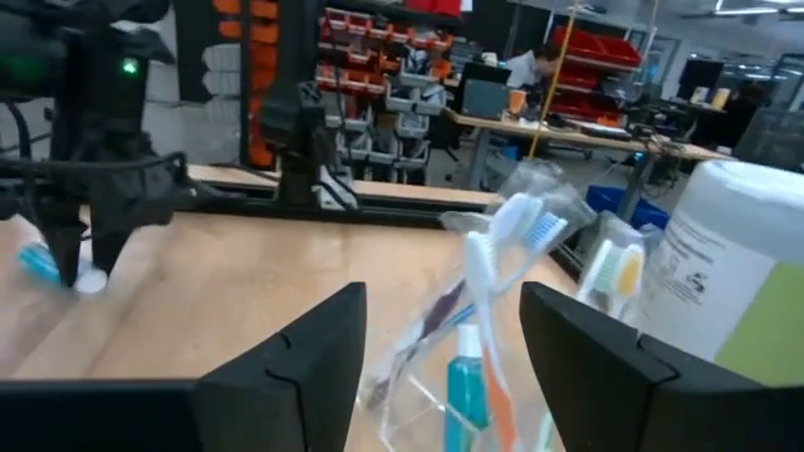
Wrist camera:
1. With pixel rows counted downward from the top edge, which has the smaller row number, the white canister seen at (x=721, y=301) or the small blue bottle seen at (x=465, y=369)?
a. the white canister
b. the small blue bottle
a.
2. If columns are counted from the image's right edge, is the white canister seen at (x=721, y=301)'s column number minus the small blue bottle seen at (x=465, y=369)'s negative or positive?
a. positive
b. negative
b.
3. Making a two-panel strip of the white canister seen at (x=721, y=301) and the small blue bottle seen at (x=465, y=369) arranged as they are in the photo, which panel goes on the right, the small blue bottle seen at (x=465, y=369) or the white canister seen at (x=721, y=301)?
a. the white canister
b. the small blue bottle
a.
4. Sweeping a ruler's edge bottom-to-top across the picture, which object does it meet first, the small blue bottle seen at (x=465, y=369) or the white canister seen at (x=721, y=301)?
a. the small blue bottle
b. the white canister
a.
